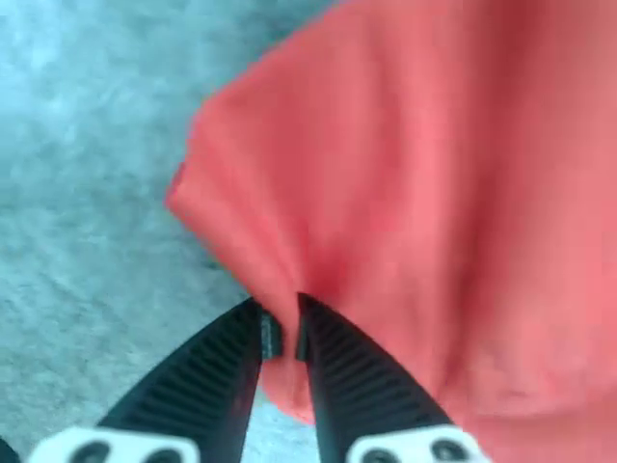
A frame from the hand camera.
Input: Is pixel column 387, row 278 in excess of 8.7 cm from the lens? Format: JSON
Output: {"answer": true}
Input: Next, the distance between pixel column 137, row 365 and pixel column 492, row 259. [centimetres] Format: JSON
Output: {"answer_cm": 12.2}
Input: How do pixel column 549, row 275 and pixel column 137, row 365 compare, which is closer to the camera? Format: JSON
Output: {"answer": "pixel column 549, row 275"}
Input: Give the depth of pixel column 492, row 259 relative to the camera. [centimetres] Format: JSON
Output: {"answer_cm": 11.7}
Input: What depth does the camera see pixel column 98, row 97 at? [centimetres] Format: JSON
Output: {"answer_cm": 10.2}
